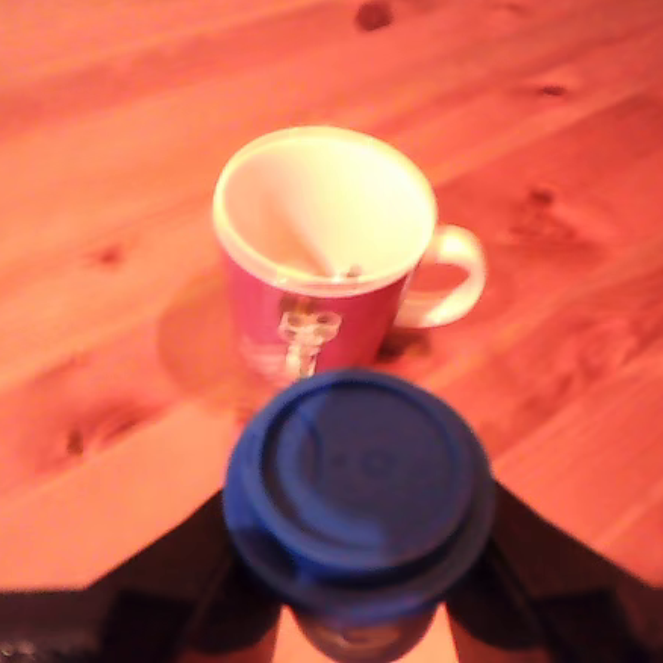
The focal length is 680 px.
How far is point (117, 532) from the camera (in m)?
0.27
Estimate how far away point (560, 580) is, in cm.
7.7
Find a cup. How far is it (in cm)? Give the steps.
Pixel: (357, 500)
Edges: (268, 404), (444, 593)
Size in the image = √((444 − 268)² + (593 − 404)²) = 258 px
Real size ≈ 3.2 cm
Distance = focal length × real size / size in the image = 680 × 3.2 / 258 = 8.4 cm
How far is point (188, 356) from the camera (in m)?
0.32
